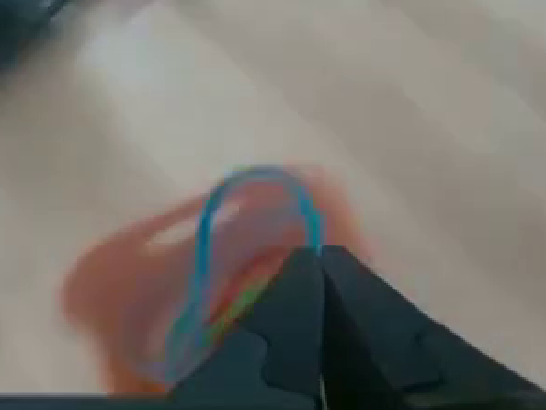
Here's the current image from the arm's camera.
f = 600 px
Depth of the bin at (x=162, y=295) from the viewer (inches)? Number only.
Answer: 13.7
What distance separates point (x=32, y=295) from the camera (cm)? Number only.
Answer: 37.0
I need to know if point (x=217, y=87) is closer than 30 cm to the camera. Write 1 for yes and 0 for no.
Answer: 0
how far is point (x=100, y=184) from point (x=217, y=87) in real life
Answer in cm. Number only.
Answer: 10.4
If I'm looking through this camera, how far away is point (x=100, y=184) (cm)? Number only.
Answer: 39.7
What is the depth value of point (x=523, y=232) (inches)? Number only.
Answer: 13.0
